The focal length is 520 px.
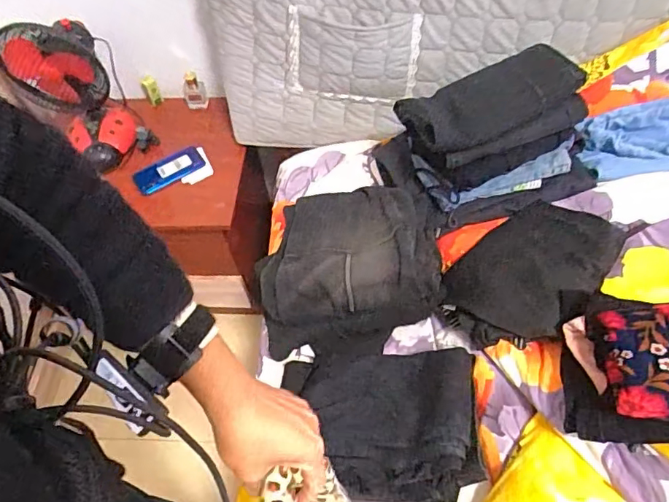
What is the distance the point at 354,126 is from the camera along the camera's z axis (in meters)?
1.124

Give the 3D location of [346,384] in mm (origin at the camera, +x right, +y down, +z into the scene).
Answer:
(19, 212, 833)

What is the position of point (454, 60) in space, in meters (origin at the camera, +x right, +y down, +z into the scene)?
(0.233, -0.370, 1.014)

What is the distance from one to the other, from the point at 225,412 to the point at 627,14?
966mm

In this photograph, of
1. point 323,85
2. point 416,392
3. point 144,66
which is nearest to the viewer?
point 416,392

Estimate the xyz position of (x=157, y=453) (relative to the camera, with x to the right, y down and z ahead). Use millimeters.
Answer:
(-372, 427, 1103)

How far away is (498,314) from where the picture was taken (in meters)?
0.805

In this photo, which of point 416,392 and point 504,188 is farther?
point 504,188

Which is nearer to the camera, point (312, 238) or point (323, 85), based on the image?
point (312, 238)

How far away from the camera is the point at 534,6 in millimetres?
944

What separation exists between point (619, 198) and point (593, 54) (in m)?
0.299

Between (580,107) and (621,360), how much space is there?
0.410 metres

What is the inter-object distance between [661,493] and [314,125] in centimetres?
85.9

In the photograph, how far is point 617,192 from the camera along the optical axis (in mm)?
881

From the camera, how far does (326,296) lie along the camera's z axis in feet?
2.801

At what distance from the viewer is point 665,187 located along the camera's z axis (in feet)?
2.812

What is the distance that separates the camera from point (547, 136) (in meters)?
0.840

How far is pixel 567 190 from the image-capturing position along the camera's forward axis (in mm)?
910

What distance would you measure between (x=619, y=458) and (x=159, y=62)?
3.816ft

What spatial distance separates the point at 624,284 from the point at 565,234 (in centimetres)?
11.5

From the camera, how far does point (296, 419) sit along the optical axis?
0.438 metres

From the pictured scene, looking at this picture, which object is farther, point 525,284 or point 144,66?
point 144,66

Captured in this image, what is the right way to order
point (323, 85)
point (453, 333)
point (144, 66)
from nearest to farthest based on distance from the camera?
1. point (453, 333)
2. point (323, 85)
3. point (144, 66)
